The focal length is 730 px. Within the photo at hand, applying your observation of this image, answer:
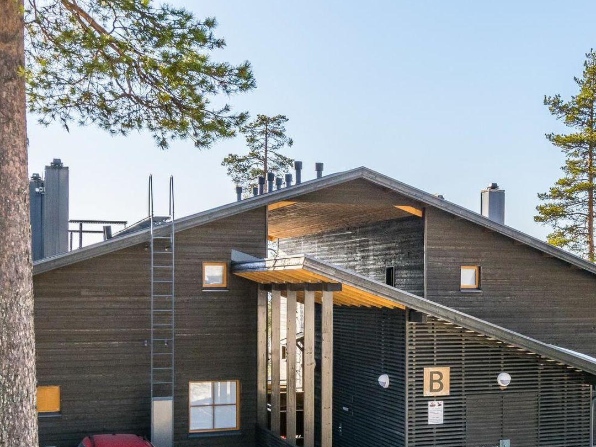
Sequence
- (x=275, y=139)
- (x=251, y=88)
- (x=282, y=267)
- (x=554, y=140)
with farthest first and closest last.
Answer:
(x=275, y=139)
(x=554, y=140)
(x=282, y=267)
(x=251, y=88)

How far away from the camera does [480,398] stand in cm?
1255

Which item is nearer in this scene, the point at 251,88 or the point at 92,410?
the point at 251,88

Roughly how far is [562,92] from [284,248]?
1296 cm

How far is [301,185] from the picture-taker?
1473 cm

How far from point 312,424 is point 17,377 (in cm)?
647

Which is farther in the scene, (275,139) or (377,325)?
(275,139)

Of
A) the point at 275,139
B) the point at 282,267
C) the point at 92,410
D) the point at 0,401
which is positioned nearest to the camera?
the point at 0,401

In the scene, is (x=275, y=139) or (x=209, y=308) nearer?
(x=209, y=308)

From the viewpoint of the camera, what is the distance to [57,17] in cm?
833

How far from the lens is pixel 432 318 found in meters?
12.4

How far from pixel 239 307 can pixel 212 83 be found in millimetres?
7557

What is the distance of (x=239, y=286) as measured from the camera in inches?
596

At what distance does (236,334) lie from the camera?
15066mm

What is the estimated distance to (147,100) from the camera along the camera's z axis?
27.6 ft

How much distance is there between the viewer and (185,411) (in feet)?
48.4

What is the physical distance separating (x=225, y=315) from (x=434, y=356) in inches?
182

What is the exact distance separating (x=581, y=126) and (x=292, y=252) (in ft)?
42.2

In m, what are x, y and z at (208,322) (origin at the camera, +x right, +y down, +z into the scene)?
(-1.74, 1.96, 14.92)

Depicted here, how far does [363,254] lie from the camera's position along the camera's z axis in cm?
1905

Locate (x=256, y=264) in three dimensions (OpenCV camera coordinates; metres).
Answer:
(-0.72, 0.75, 13.61)

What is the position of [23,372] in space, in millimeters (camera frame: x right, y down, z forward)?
(-2513, 1382, 7218)

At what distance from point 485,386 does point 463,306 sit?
3.37 meters
